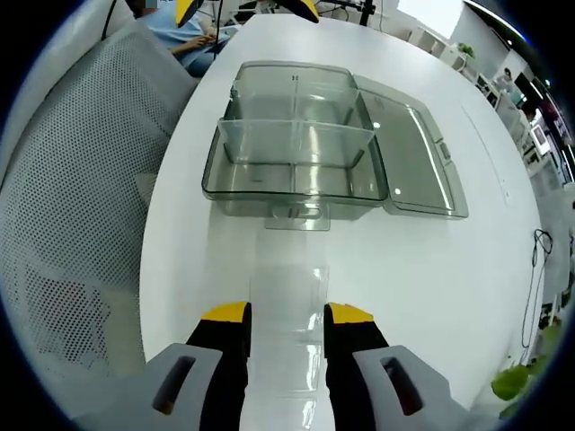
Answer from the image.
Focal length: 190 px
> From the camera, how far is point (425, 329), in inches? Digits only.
4.8
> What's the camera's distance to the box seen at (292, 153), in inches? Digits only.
6.0
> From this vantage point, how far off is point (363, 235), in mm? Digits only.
147
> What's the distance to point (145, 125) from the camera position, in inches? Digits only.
6.2
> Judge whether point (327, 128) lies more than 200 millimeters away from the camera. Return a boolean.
False
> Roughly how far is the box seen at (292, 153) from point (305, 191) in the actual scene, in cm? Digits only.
3.3
